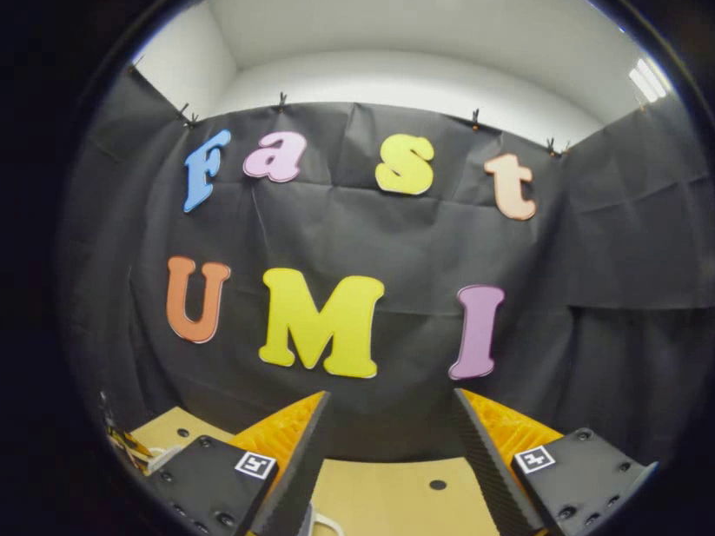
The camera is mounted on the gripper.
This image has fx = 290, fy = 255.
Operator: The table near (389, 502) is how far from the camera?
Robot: Its depth is about 50.2 centimetres.
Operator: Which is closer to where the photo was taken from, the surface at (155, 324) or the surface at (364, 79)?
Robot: The surface at (155, 324) is closest.
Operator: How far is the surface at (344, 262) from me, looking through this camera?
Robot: It's about 79.8 centimetres away.
